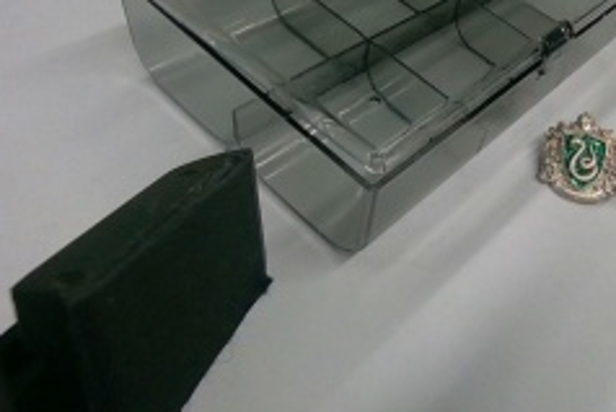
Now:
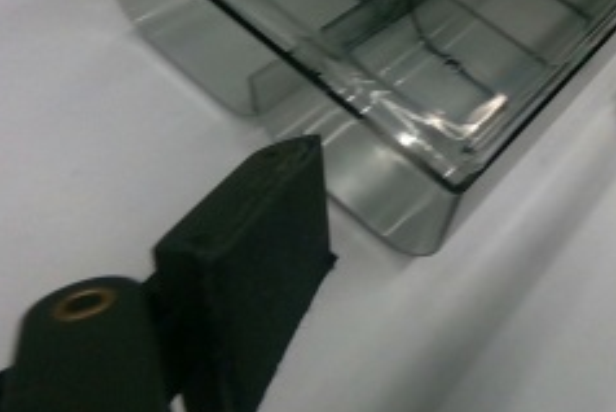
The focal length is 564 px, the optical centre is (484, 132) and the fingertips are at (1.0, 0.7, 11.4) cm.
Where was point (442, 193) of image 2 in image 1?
[363, 192]
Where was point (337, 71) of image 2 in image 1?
[305, 111]
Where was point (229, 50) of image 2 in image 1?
[222, 94]
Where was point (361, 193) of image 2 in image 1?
[315, 204]
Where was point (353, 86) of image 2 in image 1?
[315, 123]
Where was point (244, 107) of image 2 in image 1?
[228, 136]
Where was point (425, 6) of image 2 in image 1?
[378, 67]
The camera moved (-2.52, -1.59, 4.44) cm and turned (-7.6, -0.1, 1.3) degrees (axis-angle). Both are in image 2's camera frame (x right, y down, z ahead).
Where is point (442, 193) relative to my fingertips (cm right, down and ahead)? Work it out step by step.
In image 1: (363, 192)
Lens distortion: small
Corrected for the turn = (363, 192) rotated by (7.6, 0.1, -1.3) degrees = (365, 120)
Disparity in x = 365 - 442 = -77 px
Pixels from centre = 365 - 484 = -119 px
Depth = (focal length * move right - pixels from centre * move ahead) / disparity = (564 * (-2.52) - (-119) * 4.44) / (-77) = (-1421.28 - (-528.36)) / (-77) = -892.92 / (-77) = 11.6 cm
Right of the camera = (x - centre x) * depth / focal length = (442 - 484) * 11.6 / 564 = -0.9 cm
Down from the camera = (y - centre y) * depth / focal length = (193 - 132) * 11.6 / 564 = 1.3 cm
Offset = (right, down, depth) - fingertips = (-0.9, 1.3, 11.6) - (1.0, 0.7, 11.4) = (-1.9, 0.6, 0.2) cm
Between the fingers? yes
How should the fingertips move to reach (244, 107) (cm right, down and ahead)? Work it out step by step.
In image 1: (228, 136)
Lens distortion: small
Corrected for the turn = (228, 136) rotated by (7.6, 0.1, -1.3) degrees = (227, 67)
Disparity in y = 67 - 107 = -40 px
Pixels from centre = 67 - 132 = -65 px
Depth = (focal length * move down - pixels from centre * move ahead) / disparity = (564 * (-1.59) - (-65) * 4.44) / (-40) = (-896.76 - (-288.6)) / (-40) = -608.16 / (-40) = 15.2 cm
Right of the camera = (x - centre x) * depth / focal length = (244 - 484) * 15.2 / 564 = -6.5 cm
Down from the camera = (y - centre y) * depth / focal length = (107 - 132) * 15.2 / 564 = -0.7 cm
Offset = (right, down, depth) - fingertips = (-6.5, -0.7, 15.2) - (1.0, 0.7, 11.4) = (-7.5, -1.4, 3.8) cm
Between the fingers? no
